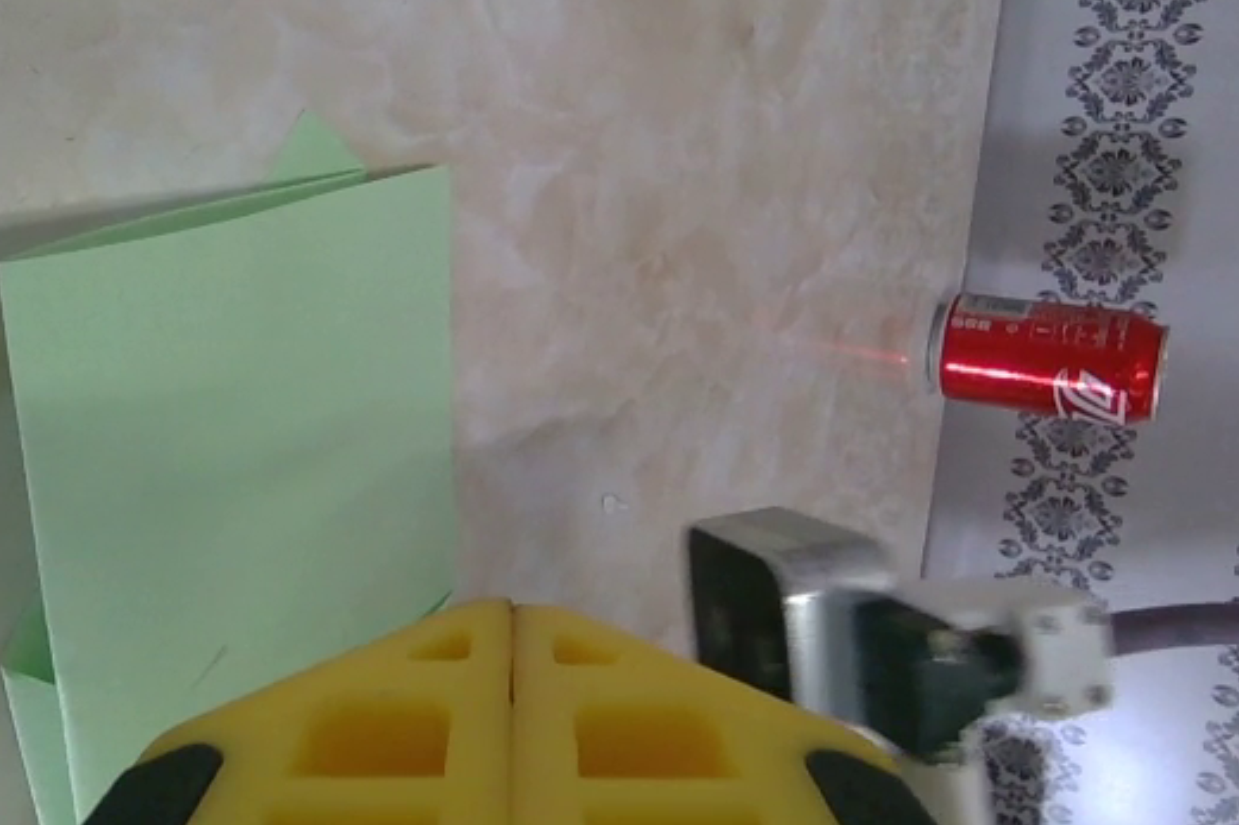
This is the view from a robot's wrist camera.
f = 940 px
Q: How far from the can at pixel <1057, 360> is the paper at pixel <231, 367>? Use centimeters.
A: Approximately 50.1 cm.
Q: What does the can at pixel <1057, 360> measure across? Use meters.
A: Approximately 0.062 m.
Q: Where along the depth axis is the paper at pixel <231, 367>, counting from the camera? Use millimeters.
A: Approximately 155 mm.
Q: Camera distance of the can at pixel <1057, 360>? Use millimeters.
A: Approximately 513 mm.
